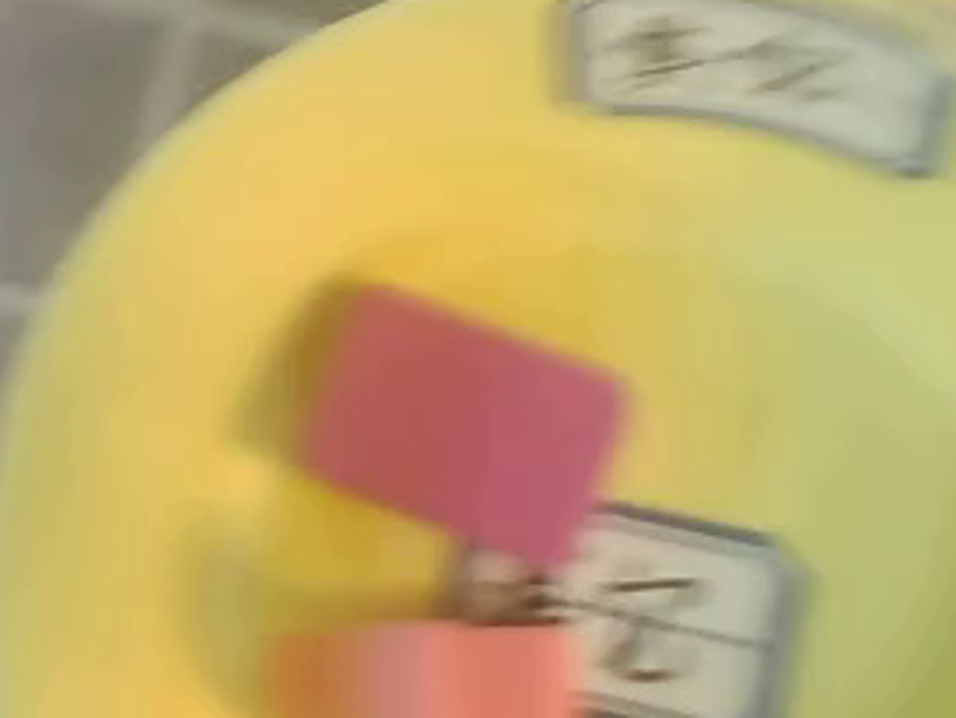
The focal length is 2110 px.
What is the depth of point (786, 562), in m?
0.234
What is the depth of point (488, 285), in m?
0.240
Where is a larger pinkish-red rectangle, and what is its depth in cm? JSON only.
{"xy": [460, 425], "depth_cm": 23.0}
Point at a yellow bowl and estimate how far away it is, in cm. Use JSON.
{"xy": [950, 373], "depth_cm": 22.7}
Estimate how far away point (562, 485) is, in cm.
22.7
